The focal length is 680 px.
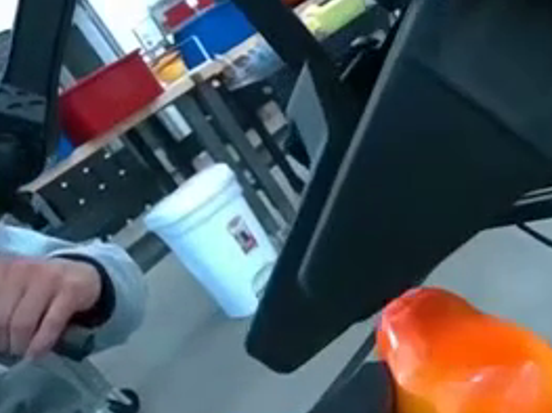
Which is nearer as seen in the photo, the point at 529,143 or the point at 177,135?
the point at 529,143

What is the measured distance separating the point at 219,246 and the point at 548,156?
10.606 ft

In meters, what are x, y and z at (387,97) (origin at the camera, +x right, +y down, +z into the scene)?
(0.016, -0.016, 0.099)

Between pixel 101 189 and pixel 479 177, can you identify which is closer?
pixel 479 177

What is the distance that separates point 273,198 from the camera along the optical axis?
11.982 feet

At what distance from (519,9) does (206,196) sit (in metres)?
3.26

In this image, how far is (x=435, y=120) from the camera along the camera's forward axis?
0.10 meters

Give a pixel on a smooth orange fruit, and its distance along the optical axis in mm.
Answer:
[473,399], 86 mm

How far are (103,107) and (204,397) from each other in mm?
1418

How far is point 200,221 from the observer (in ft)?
10.79

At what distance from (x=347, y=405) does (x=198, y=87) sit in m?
3.62

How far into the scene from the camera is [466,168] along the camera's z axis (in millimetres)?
99

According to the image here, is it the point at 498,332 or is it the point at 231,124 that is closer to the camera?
the point at 498,332

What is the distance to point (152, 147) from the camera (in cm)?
394.0

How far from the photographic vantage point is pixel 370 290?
0.354ft

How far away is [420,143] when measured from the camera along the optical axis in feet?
0.32

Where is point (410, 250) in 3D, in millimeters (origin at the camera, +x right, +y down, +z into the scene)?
(21, 7, 104)

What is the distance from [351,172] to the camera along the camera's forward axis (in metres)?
0.10
